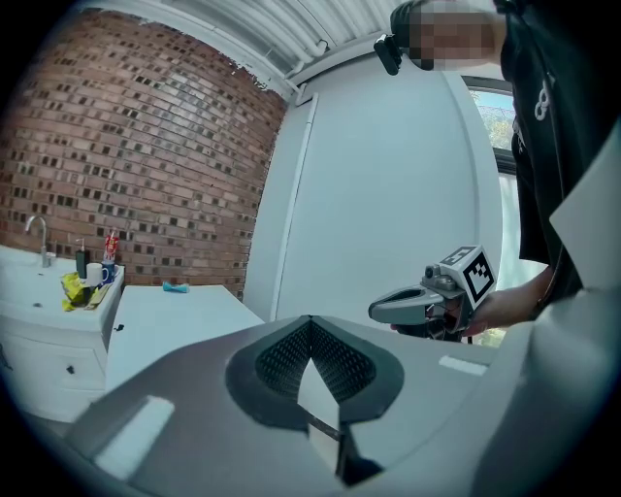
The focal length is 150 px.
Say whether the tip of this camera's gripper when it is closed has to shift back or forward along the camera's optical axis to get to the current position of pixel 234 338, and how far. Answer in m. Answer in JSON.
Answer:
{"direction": "back", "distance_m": 0.044}

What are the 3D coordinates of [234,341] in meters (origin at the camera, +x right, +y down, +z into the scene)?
(-0.039, 0.050, 0.063)

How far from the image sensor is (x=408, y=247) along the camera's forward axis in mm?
506

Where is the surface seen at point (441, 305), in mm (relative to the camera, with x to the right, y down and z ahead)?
(174, 79, 147)

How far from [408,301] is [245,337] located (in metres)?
0.20

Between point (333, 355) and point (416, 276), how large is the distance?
1.834 feet

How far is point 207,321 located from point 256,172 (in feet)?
3.49

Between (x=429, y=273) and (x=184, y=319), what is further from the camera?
(x=184, y=319)

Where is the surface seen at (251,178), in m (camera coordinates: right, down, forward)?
(-0.454, -0.525, 1.039)

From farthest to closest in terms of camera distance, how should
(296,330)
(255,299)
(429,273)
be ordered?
(255,299) > (429,273) > (296,330)

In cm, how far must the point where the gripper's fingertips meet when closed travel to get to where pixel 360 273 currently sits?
54.6

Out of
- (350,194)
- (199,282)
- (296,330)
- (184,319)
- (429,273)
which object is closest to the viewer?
(296,330)

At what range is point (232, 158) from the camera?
884 mm

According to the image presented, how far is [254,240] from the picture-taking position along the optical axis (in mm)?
1106

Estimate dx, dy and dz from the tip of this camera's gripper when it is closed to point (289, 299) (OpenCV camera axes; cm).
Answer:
(-12.8, 26.3, 71.4)

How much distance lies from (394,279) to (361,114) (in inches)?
36.89

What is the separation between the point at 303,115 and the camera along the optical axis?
0.97 meters

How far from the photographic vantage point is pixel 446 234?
42.3 centimetres

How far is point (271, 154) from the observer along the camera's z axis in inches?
44.45

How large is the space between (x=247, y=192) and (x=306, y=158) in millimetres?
504

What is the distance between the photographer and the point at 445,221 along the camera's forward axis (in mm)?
428

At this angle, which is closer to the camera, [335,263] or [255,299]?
[335,263]

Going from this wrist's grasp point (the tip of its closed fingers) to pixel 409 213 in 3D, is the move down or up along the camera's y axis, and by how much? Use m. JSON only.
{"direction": "up", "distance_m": 0.183}

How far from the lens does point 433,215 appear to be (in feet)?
1.50

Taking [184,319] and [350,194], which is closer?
[184,319]

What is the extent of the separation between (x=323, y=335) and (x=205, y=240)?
41.01 inches

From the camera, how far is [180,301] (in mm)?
551
